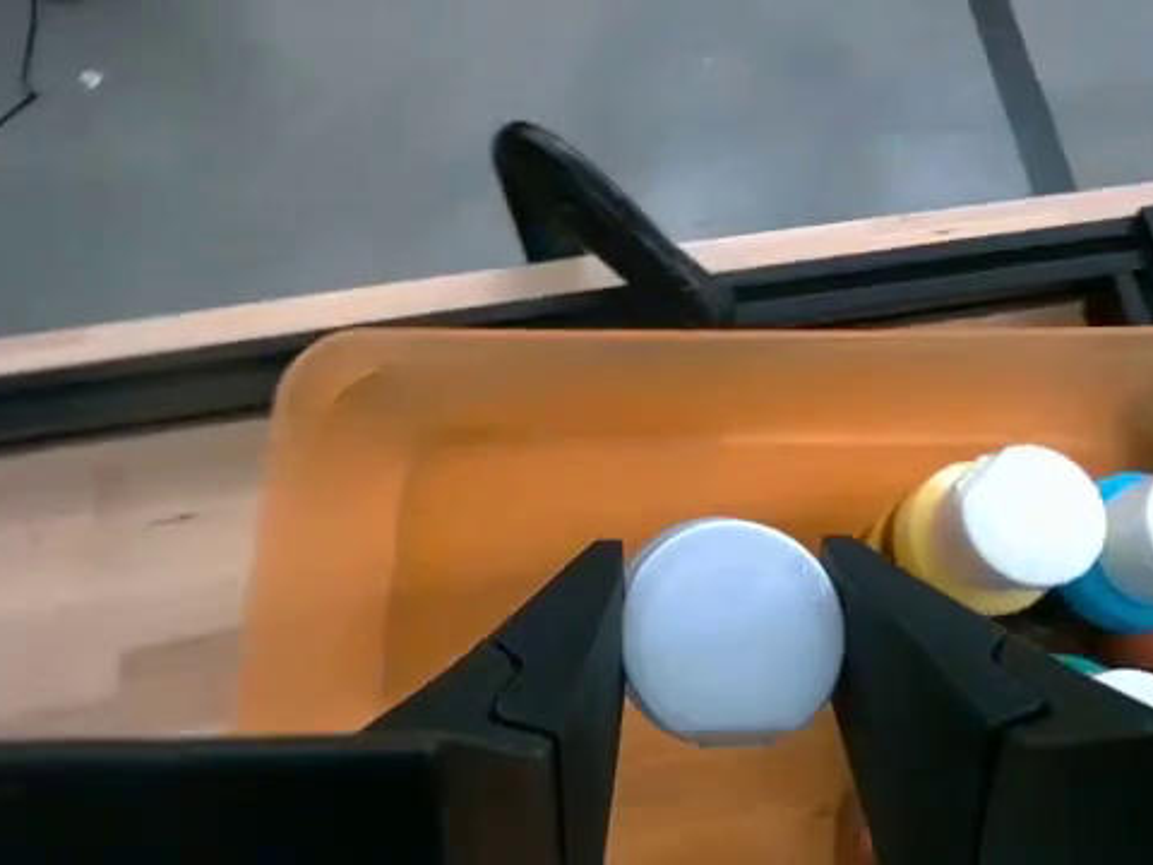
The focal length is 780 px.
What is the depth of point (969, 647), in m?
0.071
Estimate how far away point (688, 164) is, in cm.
128.0
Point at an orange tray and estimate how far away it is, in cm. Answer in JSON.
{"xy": [484, 448], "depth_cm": 25.7}
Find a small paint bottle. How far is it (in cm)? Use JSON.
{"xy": [995, 537], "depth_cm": 14.7}
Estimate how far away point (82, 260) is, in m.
1.260
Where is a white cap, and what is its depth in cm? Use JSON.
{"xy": [733, 616], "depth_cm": 9.1}
